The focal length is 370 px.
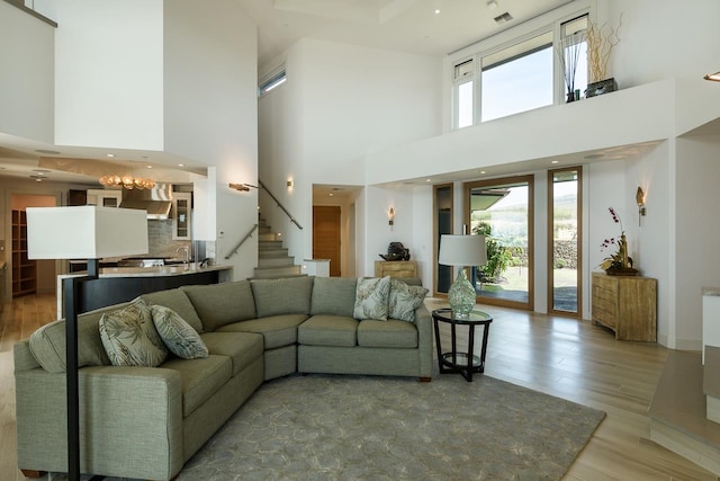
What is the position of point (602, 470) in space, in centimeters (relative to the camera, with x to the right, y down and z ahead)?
(150, 142, 227)

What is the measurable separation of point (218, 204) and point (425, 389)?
16.3 ft

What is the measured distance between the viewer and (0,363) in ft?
13.6

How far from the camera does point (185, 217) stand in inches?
343

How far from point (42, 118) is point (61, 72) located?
710 mm

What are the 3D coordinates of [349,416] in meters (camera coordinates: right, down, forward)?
(-0.08, 1.39, 2.91)

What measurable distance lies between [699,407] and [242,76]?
7.87 metres

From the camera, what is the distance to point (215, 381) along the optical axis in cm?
258

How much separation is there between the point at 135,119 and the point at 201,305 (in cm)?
318

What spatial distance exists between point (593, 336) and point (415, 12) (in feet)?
21.8

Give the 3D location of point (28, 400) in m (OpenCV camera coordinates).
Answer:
(-1.95, 0.94, 2.17)

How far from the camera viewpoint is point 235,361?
2.95m

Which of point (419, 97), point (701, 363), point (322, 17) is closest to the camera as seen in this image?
point (701, 363)

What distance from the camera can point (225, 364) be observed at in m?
2.77

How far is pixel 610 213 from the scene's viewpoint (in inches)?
239

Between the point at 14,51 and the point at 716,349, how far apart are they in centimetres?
790

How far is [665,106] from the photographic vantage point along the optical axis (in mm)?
4551

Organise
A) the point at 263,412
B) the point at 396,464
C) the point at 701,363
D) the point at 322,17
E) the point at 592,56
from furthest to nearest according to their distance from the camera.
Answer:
the point at 322,17 > the point at 592,56 > the point at 701,363 > the point at 263,412 > the point at 396,464

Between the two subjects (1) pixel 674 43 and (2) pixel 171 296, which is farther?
(1) pixel 674 43

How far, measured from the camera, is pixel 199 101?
611 cm

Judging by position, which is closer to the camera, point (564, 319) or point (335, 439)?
point (335, 439)

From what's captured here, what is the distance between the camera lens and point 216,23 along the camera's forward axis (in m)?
6.51

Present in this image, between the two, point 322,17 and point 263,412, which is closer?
point 263,412
